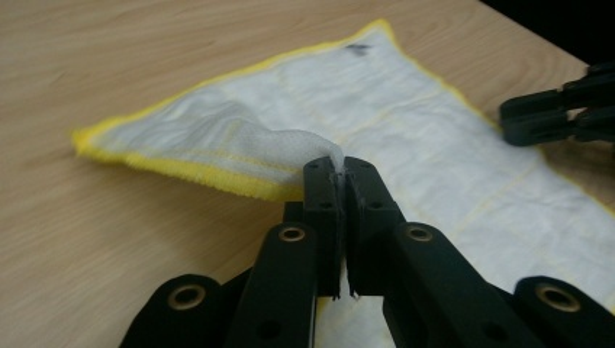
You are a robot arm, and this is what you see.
ok so the surface at (x=35, y=100) and the surface at (x=376, y=322), which one is further away from the camera in this shot
The surface at (x=35, y=100) is more distant.
ok so the surface at (x=472, y=48) and the surface at (x=126, y=219), which one is further away from the camera in this shot
The surface at (x=472, y=48) is more distant.
ok so the surface at (x=150, y=290) and the surface at (x=461, y=122), which one is further away from the camera in this shot
The surface at (x=461, y=122) is more distant.
Please compute the straight-line distance between the surface at (x=126, y=219) and the surface at (x=376, y=322). In cm, please. No need to be exact.
That's roughly 13 centimetres.
How far would I have to move to get from the surface at (x=150, y=290) to the surface at (x=461, y=122) in a straight line in cm? No need to be exact.
I get 24 centimetres.
What's the range from the camera to the surface at (x=367, y=255) in cm? No need to be exact.
It's roughly 8 centimetres from the lens.
How far are the surface at (x=367, y=255) and the surface at (x=35, y=100) from each other in cm? No need to be exact.
About 21 centimetres, straight-line.
